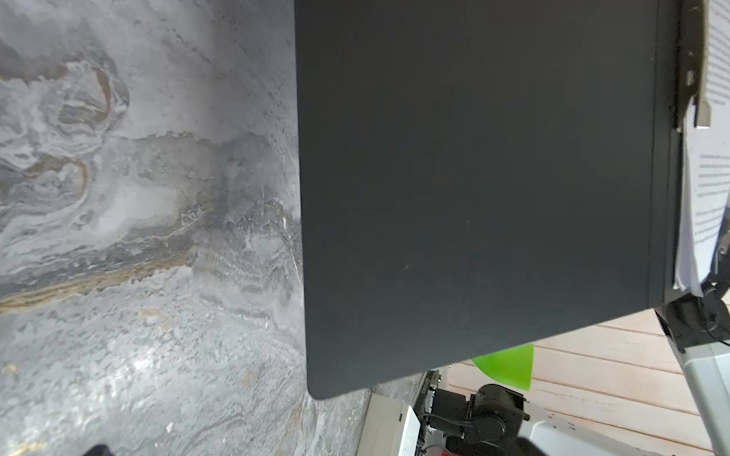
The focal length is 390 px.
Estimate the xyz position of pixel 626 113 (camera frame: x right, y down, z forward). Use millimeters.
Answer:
(121, -50, 208)

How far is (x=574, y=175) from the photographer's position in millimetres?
191

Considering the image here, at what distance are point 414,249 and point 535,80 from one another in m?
0.082

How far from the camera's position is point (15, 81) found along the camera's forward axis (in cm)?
8.8

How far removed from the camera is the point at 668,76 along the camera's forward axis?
0.227 m

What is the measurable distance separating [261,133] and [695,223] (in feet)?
0.875

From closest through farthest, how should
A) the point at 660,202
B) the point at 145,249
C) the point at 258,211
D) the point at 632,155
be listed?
1. the point at 145,249
2. the point at 258,211
3. the point at 632,155
4. the point at 660,202

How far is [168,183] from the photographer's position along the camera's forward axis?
137 millimetres

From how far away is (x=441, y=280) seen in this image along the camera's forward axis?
156mm

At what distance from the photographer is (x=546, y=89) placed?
0.172 metres

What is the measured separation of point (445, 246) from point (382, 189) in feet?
0.118

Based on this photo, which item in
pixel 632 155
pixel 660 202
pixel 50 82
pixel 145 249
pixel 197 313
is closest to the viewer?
pixel 50 82

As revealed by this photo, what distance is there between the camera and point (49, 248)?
9.9 cm

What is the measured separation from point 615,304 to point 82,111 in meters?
0.255

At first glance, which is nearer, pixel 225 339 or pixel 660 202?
pixel 225 339

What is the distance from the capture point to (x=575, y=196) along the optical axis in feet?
0.636

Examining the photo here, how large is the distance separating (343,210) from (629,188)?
0.168m

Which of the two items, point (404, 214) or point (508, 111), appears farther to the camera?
point (508, 111)

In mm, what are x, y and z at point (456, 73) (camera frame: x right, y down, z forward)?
(31, -50, 145)

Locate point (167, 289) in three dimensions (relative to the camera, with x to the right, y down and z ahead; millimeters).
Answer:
(-75, 22, 140)

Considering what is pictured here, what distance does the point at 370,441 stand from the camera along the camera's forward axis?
1.254ft

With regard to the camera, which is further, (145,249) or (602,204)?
(602,204)

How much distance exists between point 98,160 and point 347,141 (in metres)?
0.077
